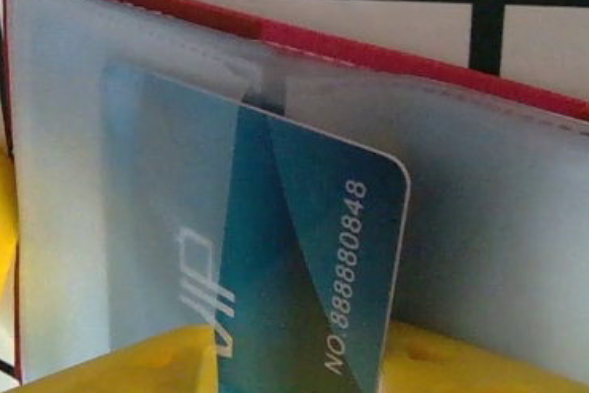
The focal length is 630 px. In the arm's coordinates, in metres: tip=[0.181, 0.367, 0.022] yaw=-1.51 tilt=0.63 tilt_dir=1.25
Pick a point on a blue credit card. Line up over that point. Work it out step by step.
Blue credit card: pixel (306, 279)
Going straight down, the gripper lands at: (287, 358)
Error right in the picture ≈ 0.008 m
Error up in the picture ≈ 0.019 m
Picture right, in the arm's axes = (cos(yaw), sin(yaw)) = (cos(-1.51), sin(-1.51)) = (0.061, -0.998)
Picture up, in the arm's axes = (-sin(yaw), cos(yaw)) = (0.998, 0.061)
Move = error right × picture right + error up × picture up = 0.008 × (0.061, -0.998) + 0.019 × (0.998, 0.061) = (0.019, -0.007) m
Goal = tip + move = (0.181, 0.367) + (0.019, -0.007) = (0.200, 0.360) m
Distance to move = √(0.019² + (-0.007)²) = 0.02025 m
Lined up to begin with (within 0.02 m)? 0.02025 ≥ 0.02, so no
